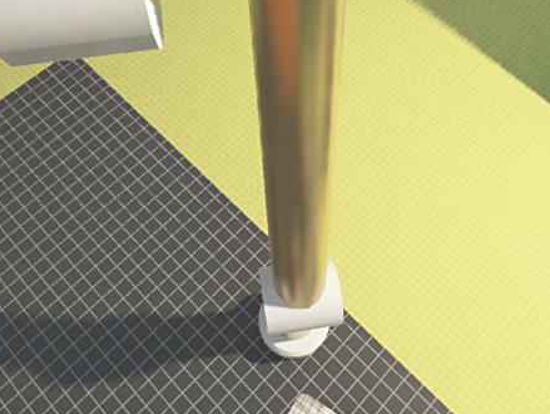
- How much further from the camera does the spot at pixel x=130, y=162 appear to be than the spot at pixel x=323, y=269? I need it in centimeters. Round it.
- 30cm, approximately.
- Find the distance between the spot at pixel x=276, y=185 and the camera. I need it in centimeters. Round it.
- About 33cm.
- Say how far the spot at pixel x=298, y=284 is from the spot at pixel x=130, y=162. I need it in centimeters. Round it.
- They're about 40cm apart.
